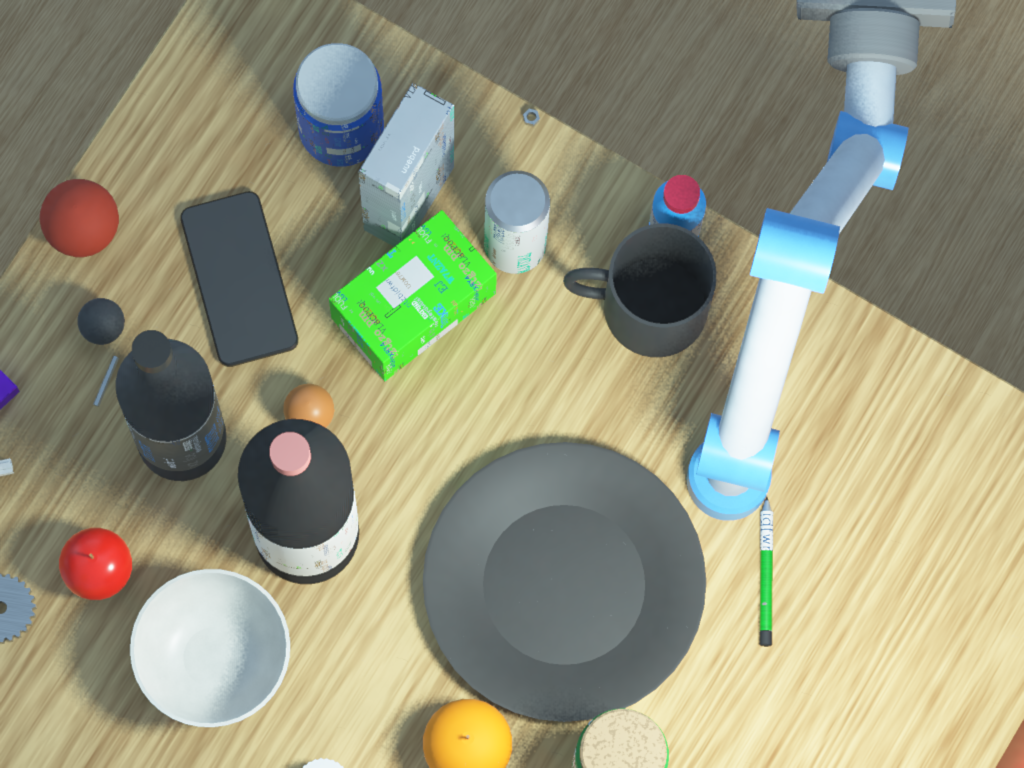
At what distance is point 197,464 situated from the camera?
2.858m

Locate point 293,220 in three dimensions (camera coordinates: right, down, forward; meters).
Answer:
(-0.187, -0.140, 2.959)

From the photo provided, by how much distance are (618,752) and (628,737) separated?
0.047ft

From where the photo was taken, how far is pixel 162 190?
2963 mm

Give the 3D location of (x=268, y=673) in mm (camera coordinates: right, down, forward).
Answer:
(-201, 239, 2845)

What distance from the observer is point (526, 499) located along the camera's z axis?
2896 mm

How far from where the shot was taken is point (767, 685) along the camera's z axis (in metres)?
2.869

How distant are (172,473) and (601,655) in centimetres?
38.8

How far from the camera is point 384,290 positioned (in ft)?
9.438

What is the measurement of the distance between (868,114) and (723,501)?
0.342 metres

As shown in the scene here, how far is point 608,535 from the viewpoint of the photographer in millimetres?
2893

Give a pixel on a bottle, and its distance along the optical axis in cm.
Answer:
(679, 204), 285.4 cm

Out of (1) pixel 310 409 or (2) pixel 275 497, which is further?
(1) pixel 310 409

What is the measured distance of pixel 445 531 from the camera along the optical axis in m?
2.877

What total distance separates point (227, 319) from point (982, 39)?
43.70 inches

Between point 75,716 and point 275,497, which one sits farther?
point 75,716

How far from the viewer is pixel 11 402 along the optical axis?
291.6cm

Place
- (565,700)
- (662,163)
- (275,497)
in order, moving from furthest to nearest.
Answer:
(662,163)
(565,700)
(275,497)
